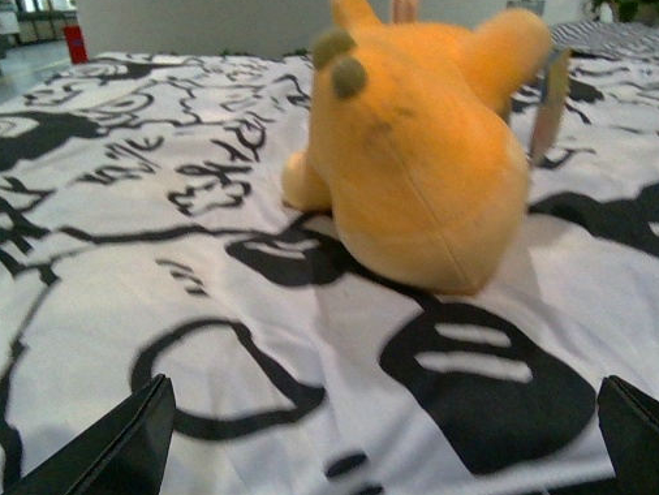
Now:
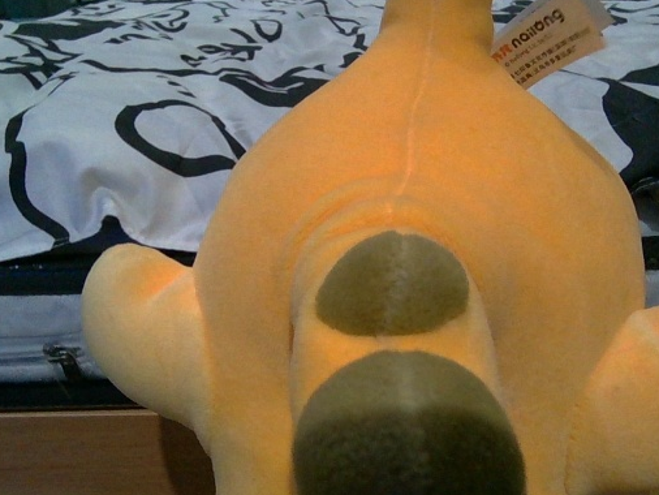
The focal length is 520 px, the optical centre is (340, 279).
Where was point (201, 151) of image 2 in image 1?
[238, 404]
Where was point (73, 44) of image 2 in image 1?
[38, 171]
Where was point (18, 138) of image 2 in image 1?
[10, 420]
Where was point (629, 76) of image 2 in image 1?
[645, 197]
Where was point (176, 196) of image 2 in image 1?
[215, 472]
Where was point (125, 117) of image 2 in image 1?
[141, 374]
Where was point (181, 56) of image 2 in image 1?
[168, 197]
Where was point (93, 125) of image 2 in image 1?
[102, 393]
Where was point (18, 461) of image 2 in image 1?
out of view
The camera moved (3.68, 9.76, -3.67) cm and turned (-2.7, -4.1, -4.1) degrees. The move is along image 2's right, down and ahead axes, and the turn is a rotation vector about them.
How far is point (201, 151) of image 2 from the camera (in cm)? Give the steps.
Same point in image 1: (238, 404)
Lens distortion: small
With the camera's turn undone = (238, 404) rotated by (2.7, 4.1, 4.1) degrees = (269, 371)
Shift in y = 371 - 151 = 220 px
Pixels from centre = 371 - 279 = 92 px
Depth = (focal length * move down - pixels from centre * move ahead) / shift = (520 * 9.76 - 92 * (-3.67)) / 220 = (5075.2 - (-337.64)) / 220 = 5412.84 / 220 = 24.6 cm
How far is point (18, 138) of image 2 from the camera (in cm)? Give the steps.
Same point in image 1: (10, 420)
Lens distortion: small
With the camera's turn undone = (10, 420) rotated by (2.7, 4.1, 4.1) degrees = (55, 367)
Shift in y = 367 - 138 = 229 px
Pixels from centre = 367 - 279 = 88 px
Depth = (focal length * move down - pixels from centre * move ahead) / shift = (520 * 9.76 - 88 * (-3.67)) / 229 = (5075.2 - (-322.96)) / 229 = 5398.16 / 229 = 23.6 cm
